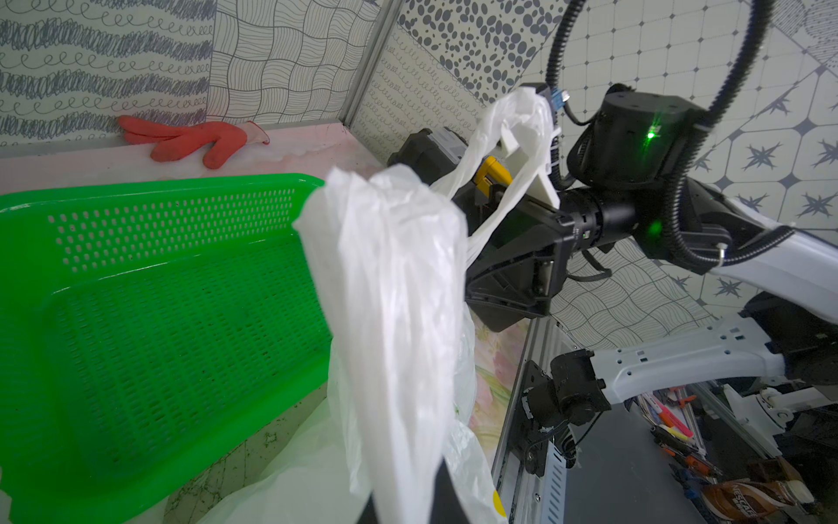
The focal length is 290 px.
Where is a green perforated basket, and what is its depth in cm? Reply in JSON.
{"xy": [164, 332], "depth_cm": 32.2}
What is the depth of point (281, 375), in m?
0.360
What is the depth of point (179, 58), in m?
0.441
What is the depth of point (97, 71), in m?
0.379
